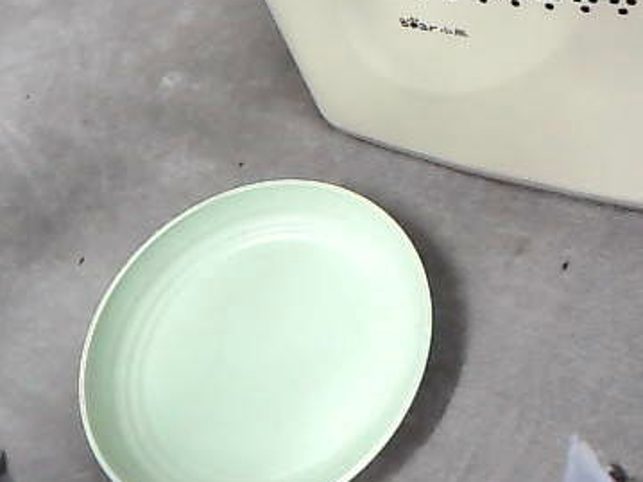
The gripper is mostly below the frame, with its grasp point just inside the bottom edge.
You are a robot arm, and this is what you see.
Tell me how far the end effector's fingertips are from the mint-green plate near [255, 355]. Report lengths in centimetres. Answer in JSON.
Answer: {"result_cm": 30.7}
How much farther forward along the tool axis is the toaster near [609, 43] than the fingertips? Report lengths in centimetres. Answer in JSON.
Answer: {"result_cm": 20.7}
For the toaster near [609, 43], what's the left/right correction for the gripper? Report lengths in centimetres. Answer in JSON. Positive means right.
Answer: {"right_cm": 11.8}
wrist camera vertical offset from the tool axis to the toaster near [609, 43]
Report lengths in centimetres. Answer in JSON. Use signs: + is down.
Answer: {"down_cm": -5.8}
